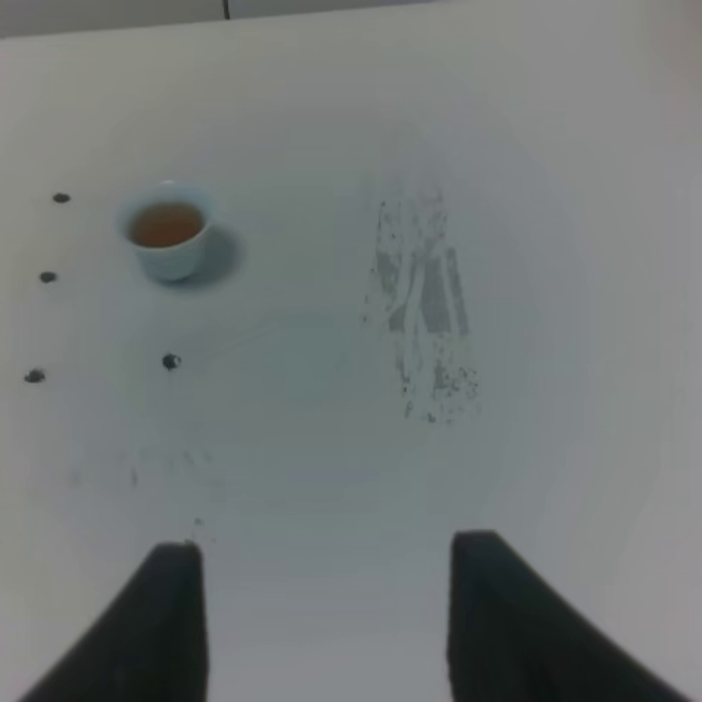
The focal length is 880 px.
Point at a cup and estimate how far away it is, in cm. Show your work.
Location: (171, 256)
Edge pixels: (148, 191), (198, 267)
Span in the image = √((198 − 148)² + (267 − 191)²) = 91 px
Actual span ≈ 5.1 cm
Distance from the camera = focal length × actual span ÷ span in the image = 880 × 5.1 ÷ 91 = 49.3 cm
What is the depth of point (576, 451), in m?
0.412
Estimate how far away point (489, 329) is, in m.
0.466
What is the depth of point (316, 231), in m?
0.527
